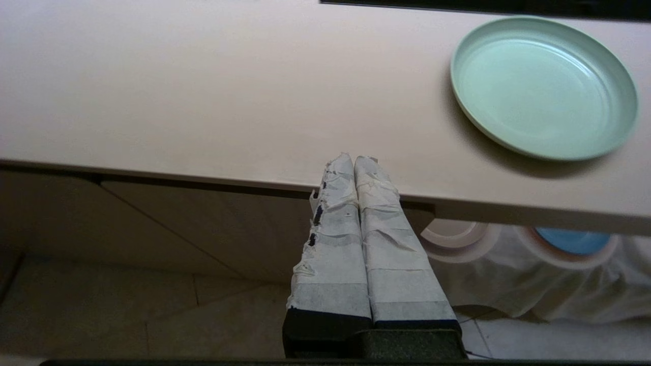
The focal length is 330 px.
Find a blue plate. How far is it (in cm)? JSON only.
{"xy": [582, 243], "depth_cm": 69.9}
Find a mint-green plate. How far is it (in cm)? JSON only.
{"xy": [543, 85], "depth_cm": 37.1}
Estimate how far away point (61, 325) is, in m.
1.047
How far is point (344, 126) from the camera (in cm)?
35.5
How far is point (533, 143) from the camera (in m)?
0.338
